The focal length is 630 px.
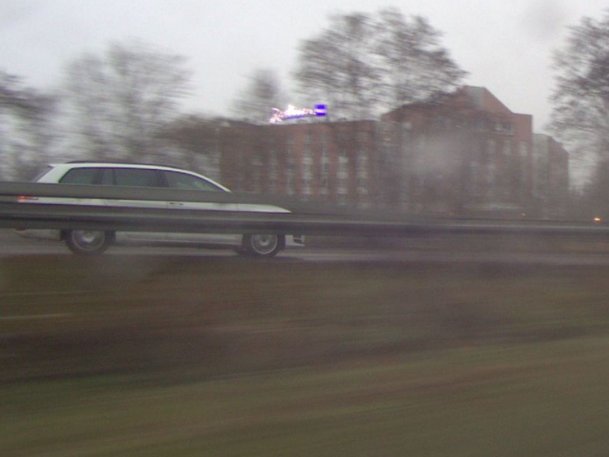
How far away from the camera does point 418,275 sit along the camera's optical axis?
8.58m

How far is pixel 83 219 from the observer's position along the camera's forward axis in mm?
8403

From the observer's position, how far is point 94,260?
7890 millimetres

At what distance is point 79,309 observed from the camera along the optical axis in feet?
22.8

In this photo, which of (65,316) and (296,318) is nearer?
(65,316)

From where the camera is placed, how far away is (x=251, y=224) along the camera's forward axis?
29.1 ft

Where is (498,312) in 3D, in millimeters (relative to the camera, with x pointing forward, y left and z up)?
(8092, -2589, -1087)

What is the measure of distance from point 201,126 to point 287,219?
29947 mm

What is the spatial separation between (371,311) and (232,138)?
30696mm

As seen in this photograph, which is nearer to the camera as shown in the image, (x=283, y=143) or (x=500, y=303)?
(x=500, y=303)

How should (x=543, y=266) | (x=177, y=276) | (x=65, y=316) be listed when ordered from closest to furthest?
(x=65, y=316) < (x=177, y=276) < (x=543, y=266)

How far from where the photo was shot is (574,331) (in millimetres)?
7820

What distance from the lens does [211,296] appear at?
24.6ft

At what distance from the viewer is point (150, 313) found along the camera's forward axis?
23.1 ft

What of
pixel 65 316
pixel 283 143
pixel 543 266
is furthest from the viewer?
pixel 283 143

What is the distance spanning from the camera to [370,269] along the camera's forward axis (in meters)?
8.50

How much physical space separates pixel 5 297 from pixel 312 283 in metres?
3.20

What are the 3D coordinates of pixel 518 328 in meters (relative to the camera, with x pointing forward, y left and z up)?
(7.74, -2.74, -1.25)

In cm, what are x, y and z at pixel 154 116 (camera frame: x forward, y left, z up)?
(4240, 930, 690)

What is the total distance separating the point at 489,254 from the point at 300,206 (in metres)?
3.03

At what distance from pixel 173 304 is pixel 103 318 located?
2.27 ft

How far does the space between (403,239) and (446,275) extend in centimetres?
89
